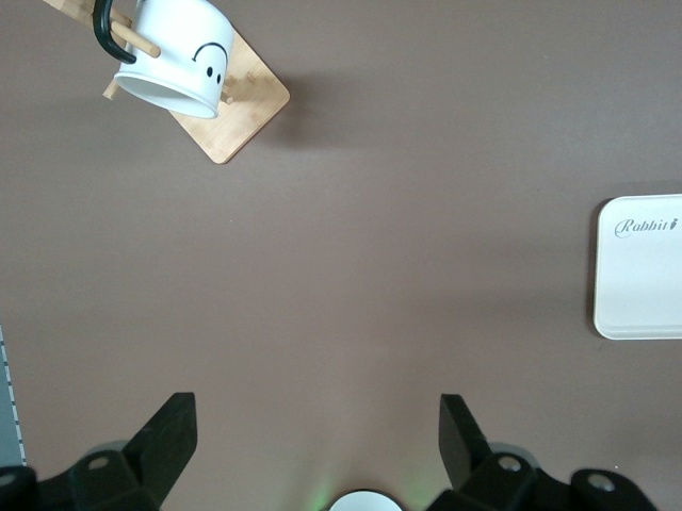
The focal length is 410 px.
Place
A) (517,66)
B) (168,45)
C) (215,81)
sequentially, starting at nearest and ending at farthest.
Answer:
(168,45)
(215,81)
(517,66)

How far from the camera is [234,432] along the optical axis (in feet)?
2.415

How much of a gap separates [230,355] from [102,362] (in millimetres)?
240

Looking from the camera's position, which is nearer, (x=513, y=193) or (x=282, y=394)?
(x=513, y=193)

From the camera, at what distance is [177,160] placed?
0.667 metres

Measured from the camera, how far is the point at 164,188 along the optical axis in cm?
67.7

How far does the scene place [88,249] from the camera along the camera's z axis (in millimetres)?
706

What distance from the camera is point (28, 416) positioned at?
76.9 cm

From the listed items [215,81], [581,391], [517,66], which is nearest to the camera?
[215,81]

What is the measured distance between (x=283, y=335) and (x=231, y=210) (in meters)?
0.226

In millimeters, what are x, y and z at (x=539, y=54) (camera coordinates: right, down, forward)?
(283, -298, 593)

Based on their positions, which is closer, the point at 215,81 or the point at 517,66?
the point at 215,81

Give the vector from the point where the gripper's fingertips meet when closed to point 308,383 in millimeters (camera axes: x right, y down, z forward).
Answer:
(-51, 151, 544)

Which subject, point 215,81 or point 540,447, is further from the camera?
point 540,447

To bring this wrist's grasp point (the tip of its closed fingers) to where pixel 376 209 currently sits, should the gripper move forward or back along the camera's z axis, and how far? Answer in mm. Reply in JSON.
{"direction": "forward", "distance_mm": 486}

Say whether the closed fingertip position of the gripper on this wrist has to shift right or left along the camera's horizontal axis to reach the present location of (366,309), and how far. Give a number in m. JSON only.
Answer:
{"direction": "right", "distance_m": 0.046}

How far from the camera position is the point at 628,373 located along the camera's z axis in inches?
25.75

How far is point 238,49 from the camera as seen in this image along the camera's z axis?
62.2 centimetres

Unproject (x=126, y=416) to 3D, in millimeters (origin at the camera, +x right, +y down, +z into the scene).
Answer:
(-400, 288, 751)

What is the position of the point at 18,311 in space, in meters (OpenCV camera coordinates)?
(-0.586, 0.093, 0.736)

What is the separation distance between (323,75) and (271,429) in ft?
1.965

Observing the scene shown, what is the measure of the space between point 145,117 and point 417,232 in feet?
1.553

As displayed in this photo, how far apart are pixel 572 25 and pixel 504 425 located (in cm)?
62.4

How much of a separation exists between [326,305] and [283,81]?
0.358m

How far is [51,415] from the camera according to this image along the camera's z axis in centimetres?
76.5

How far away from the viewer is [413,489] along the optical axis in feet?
2.367

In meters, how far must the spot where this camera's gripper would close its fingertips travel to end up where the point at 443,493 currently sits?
0.086
